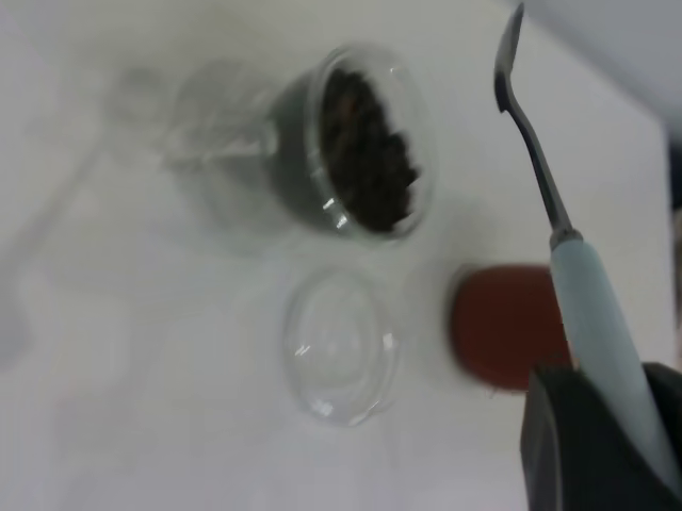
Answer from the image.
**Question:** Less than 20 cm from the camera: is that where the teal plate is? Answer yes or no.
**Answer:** I can't see the teal plate here.

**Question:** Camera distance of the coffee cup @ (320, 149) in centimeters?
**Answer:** Judging by eye, the coffee cup @ (320, 149) is 25.1 cm from the camera.

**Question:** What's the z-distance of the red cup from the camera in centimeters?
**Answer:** Judging by eye, the red cup is 41.6 cm from the camera.

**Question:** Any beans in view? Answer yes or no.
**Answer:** yes

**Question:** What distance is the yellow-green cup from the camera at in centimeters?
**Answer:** I'd need a view that shows the yellow-green cup, and this one doesn't.

